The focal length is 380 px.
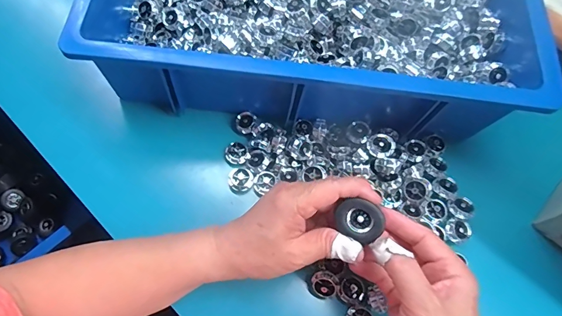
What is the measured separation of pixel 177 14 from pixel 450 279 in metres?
0.379

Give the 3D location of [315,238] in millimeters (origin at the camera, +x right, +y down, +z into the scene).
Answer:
(26, 64, 305)

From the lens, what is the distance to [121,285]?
305 millimetres

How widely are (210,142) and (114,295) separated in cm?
20.2

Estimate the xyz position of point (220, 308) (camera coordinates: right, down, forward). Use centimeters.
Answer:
(-6.0, 14.4, 35.7)

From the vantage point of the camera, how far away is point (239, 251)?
30.4 cm

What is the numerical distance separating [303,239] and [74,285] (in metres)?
0.194

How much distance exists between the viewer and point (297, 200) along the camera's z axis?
0.969 ft

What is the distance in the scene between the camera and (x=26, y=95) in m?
0.447

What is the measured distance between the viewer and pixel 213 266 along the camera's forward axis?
30.7 cm

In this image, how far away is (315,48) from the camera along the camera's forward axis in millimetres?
408

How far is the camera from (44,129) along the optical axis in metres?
0.456

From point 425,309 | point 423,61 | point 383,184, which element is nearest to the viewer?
point 425,309

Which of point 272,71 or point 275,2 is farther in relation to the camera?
point 275,2

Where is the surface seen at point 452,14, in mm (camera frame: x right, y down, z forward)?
(192, -163, 453)

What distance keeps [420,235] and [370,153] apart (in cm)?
11.2

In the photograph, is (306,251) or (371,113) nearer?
(306,251)

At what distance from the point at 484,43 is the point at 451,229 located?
0.202 meters

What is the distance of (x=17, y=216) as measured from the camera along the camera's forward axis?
1.907 ft

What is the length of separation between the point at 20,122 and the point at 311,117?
363mm

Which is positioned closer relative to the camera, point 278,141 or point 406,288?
point 406,288

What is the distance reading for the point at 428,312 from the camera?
0.263 meters

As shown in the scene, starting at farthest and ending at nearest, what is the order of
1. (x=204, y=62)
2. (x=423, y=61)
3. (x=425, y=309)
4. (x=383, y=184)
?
1. (x=423, y=61)
2. (x=383, y=184)
3. (x=204, y=62)
4. (x=425, y=309)
